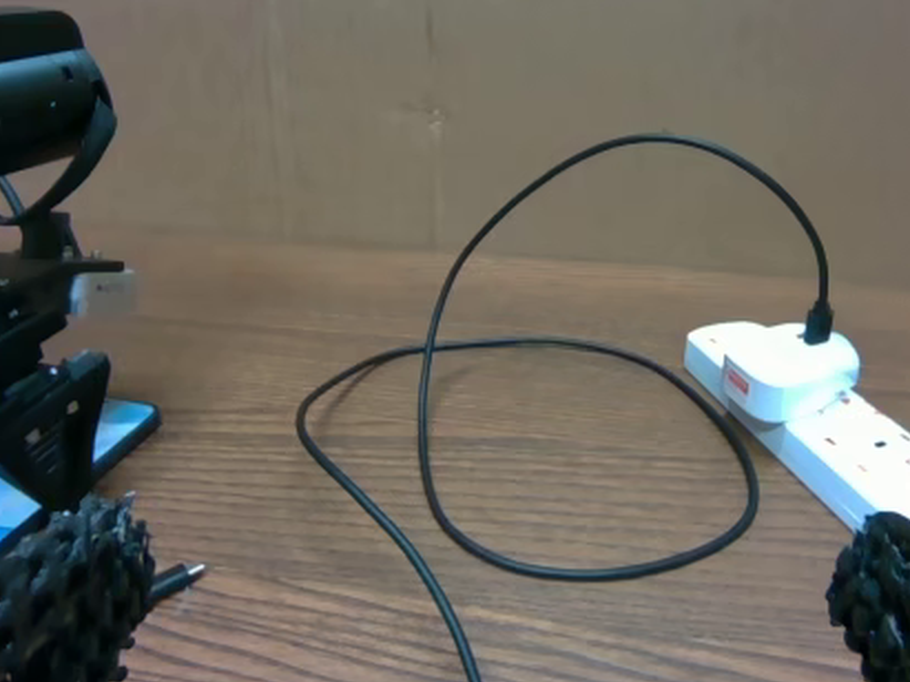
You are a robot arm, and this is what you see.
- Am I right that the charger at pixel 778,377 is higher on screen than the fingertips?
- yes
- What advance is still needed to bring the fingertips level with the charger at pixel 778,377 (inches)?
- 10 inches
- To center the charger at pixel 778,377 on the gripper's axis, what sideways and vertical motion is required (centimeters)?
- 14 centimeters to the right and 13 centimeters down
